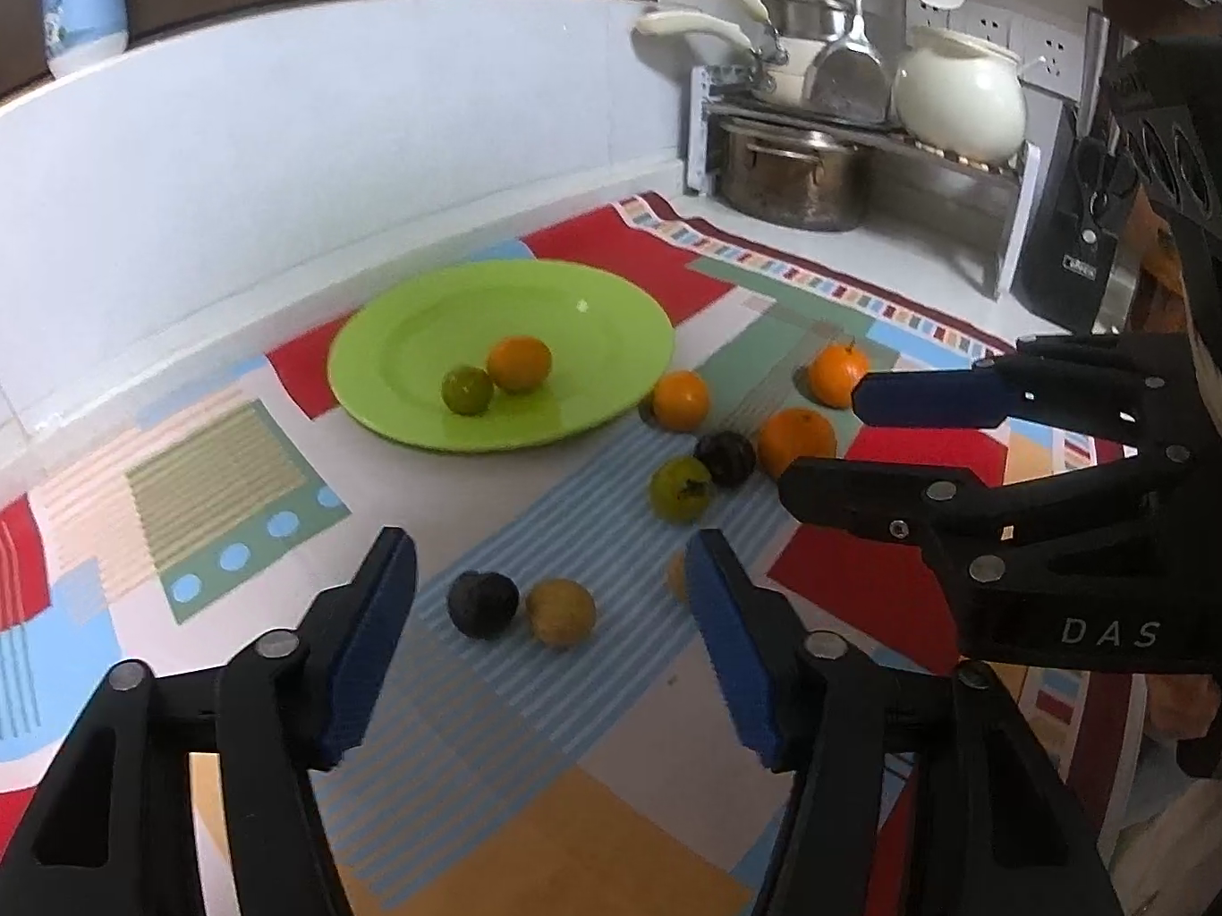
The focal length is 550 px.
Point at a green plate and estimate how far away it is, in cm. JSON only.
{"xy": [602, 301], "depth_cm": 38.8}
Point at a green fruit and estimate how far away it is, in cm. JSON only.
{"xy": [465, 388], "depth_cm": 29.1}
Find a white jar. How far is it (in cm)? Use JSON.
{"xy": [960, 96], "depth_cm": 35.1}
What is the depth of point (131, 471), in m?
0.271
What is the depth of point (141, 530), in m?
0.239
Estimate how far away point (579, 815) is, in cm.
14.2
